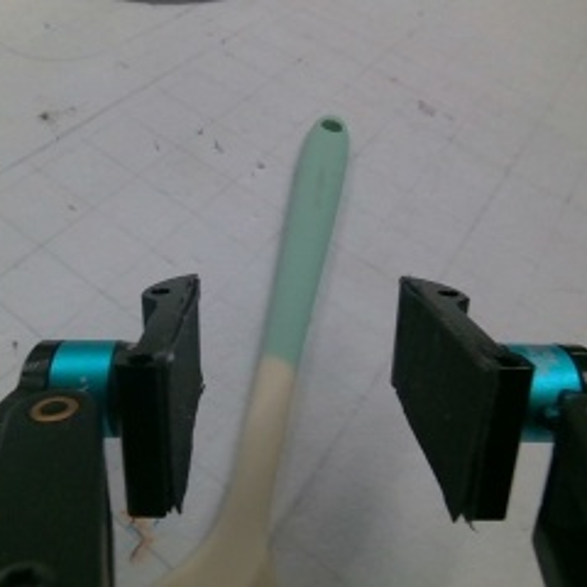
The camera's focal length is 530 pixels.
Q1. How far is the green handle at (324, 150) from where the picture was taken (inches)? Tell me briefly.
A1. Seen from the camera, the green handle at (324, 150) lies at a depth of 7.2 in.

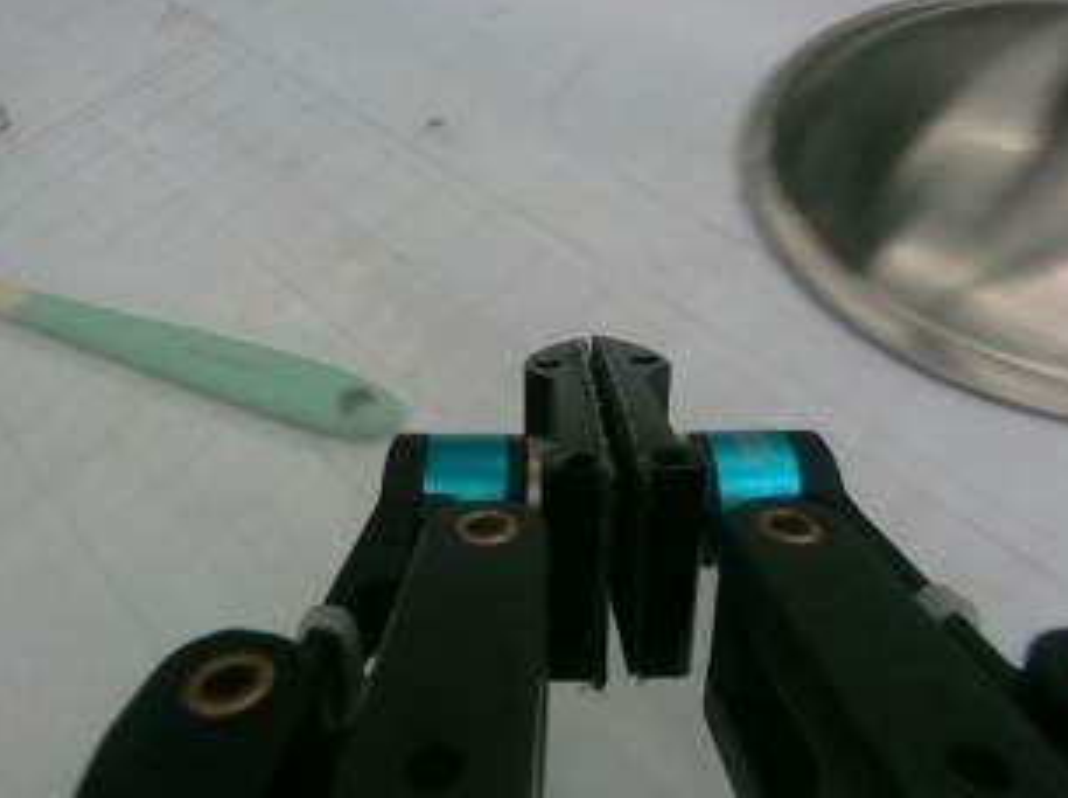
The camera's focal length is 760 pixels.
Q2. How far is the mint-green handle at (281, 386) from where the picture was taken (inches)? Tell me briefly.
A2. Seen from the camera, the mint-green handle at (281, 386) lies at a depth of 6.7 in.

